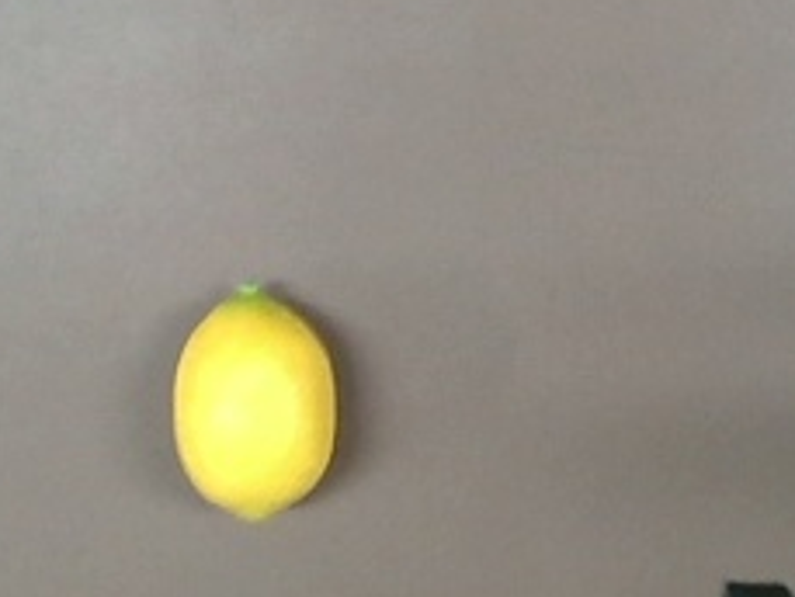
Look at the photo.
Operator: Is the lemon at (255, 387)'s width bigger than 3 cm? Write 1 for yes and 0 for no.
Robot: 1
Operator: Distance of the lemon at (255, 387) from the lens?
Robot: 49.7 cm
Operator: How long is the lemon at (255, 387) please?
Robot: 8.8 cm
